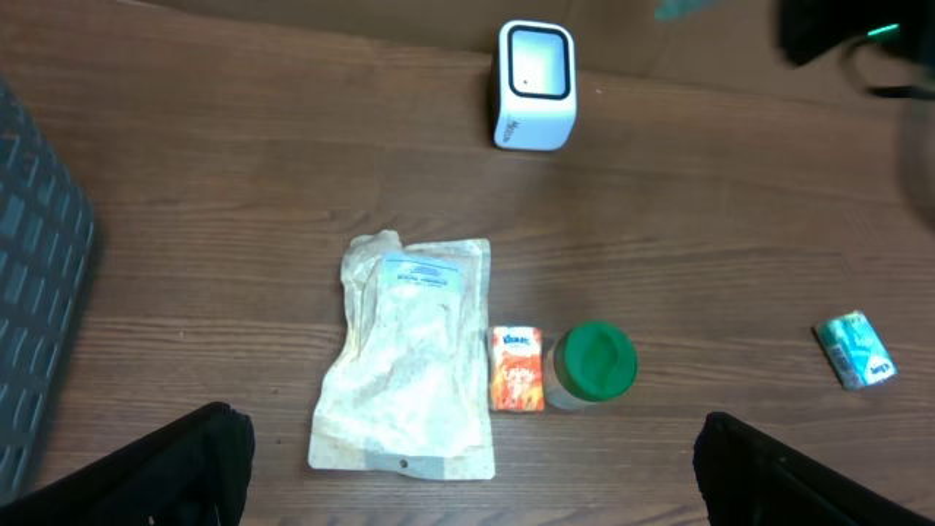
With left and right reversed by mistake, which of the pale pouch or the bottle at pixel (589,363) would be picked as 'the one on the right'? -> the pale pouch
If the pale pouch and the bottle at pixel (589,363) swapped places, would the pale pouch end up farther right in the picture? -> yes
